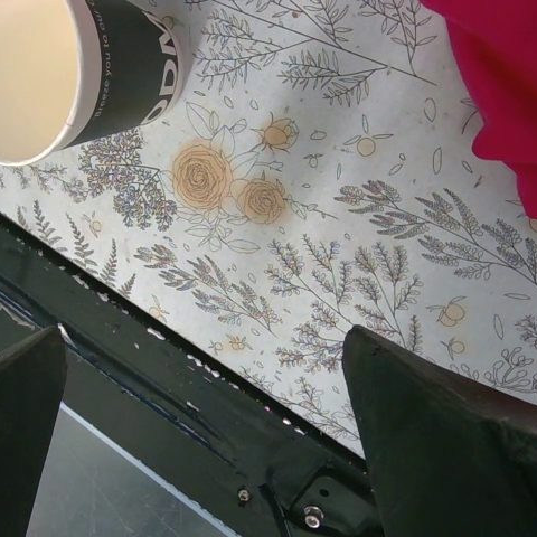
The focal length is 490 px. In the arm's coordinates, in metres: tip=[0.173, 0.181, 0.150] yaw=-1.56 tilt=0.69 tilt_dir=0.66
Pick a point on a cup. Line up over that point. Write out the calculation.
Cup: at (54, 72)
Where the gripper would land: (321, 227)
Gap right in the image ~ -0.087 m
Gap up in the image ~ 0.080 m
Image right, in the arm's axes = (cos(yaw), sin(yaw)) = (cos(-1.56), sin(-1.56)) = (0.011, -1.000)
Image up, in the arm's axes = (-sin(yaw), cos(yaw)) = (1.000, 0.011)
Move = gap right * image right + gap up * image up = -0.087 * (0.011, -1.000) + 0.080 * (1.000, 0.011) = (0.079, 0.088) m
Goal = tip + move = (0.173, 0.181) + (0.079, 0.088) = (0.252, 0.269) m
Length of the move = sqrt(0.079**2 + 0.088**2) = 0.118 m
Lined up before the move (within 0.02 m)? 0.118 >= 0.02, so no
